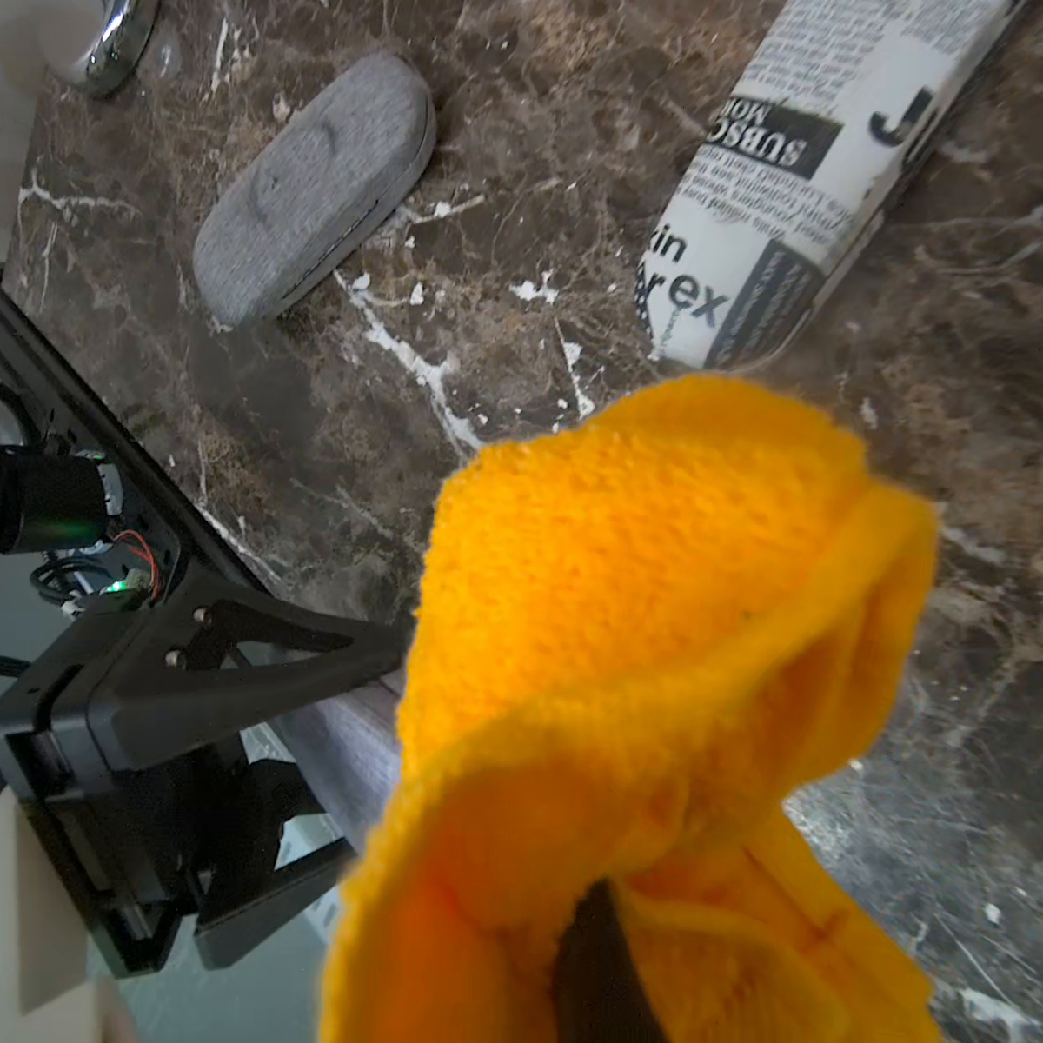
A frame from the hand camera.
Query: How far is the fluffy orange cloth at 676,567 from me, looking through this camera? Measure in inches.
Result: 3.1
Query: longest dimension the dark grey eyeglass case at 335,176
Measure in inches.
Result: 6.3
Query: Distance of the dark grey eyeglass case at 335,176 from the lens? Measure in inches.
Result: 10.9
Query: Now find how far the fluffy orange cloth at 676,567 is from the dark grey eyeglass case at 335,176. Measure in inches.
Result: 10.8
